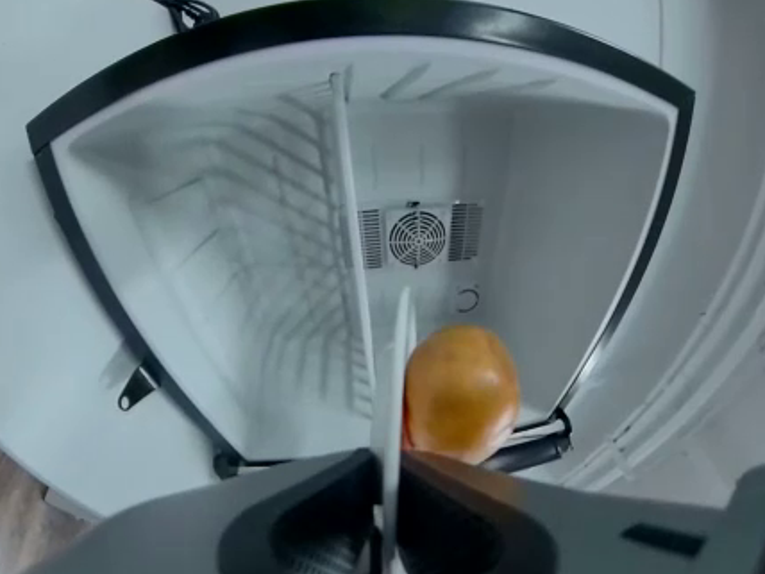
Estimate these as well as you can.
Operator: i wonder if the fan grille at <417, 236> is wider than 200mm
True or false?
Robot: False
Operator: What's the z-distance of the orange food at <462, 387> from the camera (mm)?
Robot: 147mm
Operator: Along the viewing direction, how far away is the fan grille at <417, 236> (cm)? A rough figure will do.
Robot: 36cm
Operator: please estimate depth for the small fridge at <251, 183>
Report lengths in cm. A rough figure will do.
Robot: 29cm
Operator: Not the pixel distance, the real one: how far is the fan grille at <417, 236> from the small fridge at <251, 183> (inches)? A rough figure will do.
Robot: 9in
